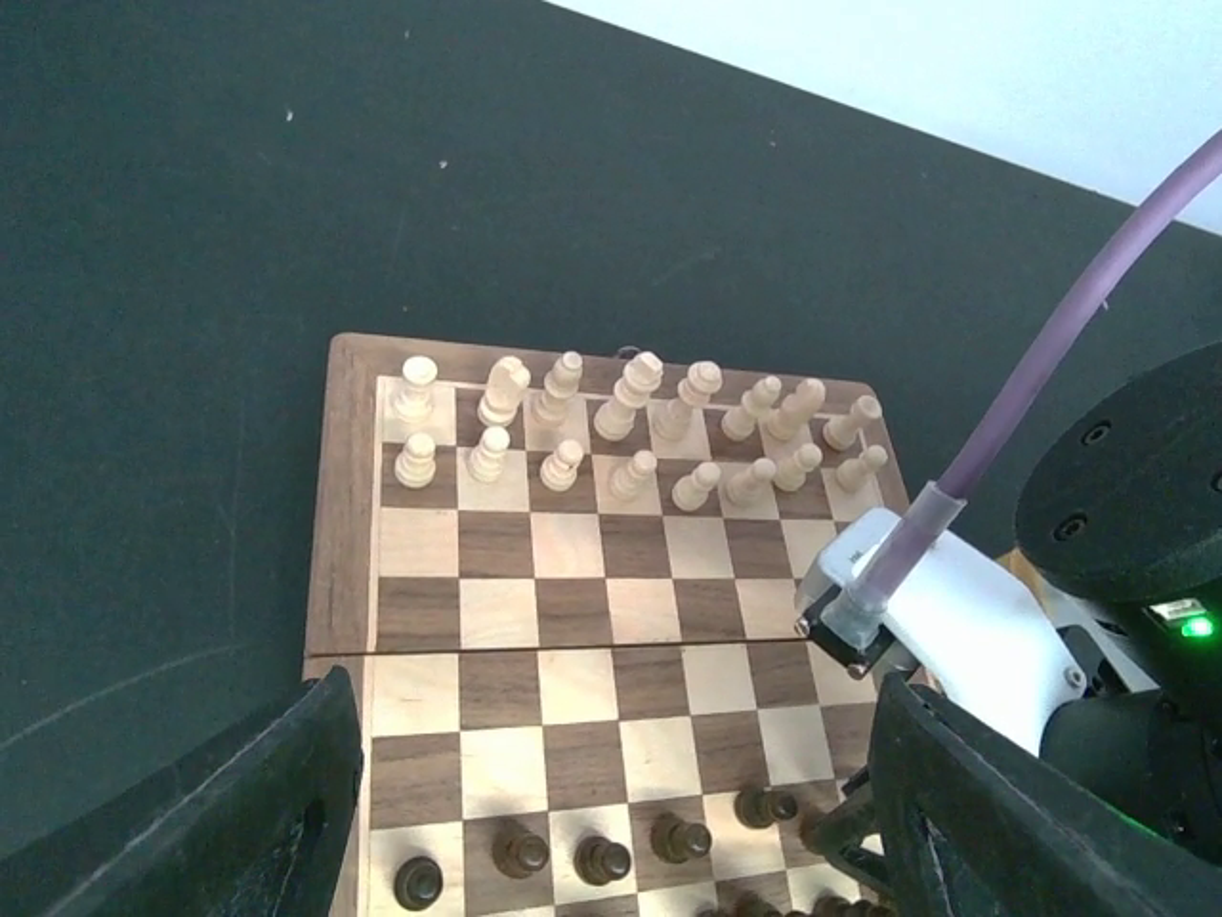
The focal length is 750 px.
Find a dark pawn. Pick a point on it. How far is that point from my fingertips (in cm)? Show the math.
Where the fingertips would meet: at (617, 722), depth ≈ 9.6 cm
Dark pawn: at (417, 879), depth ≈ 23.8 cm
Forward = object depth - fingertip depth = 23.8 - 9.6 = 14.2 cm
Right of the fingertips ≈ -6.3 cm
Down from the fingertips ≈ 10.0 cm
Total distance = √(forward² + right² + down²) = √(14.2² + (-6.3)² + 10.0²) = 18.5 cm
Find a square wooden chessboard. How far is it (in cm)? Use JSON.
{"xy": [579, 663], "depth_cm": 29.6}
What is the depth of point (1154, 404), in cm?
14.6
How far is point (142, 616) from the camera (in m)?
0.277
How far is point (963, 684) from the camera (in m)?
0.200
